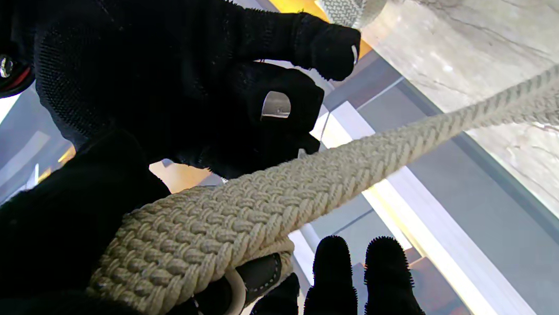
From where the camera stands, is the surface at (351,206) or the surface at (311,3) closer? the surface at (351,206)
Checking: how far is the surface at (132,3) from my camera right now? about 119 mm
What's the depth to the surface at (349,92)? about 484 mm
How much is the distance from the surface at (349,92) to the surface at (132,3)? about 406 mm
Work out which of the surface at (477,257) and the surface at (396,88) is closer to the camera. the surface at (477,257)
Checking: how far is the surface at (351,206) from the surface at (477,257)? about 155 mm
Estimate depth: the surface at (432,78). about 375 mm
